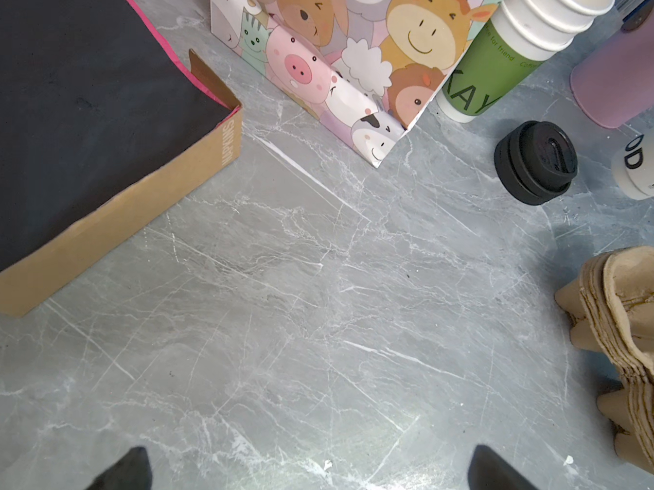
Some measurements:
Should the gripper go up or down in the onboard camera view so it's aimed squarely at the cardboard box at (360, 54)?
A) up B) down
A
Fingertips: closer than 80 centimeters to the black lid at (535, 155)?
A) Yes B) No
A
What's the distance to the cardboard box at (360, 54) from the camera position?
A) 25.3 centimeters B) 46.4 centimeters C) 13.8 centimeters
A
Lateral offset direction of the cardboard box at (360, 54) relative to the TCP: left or right?
A) right B) left
A
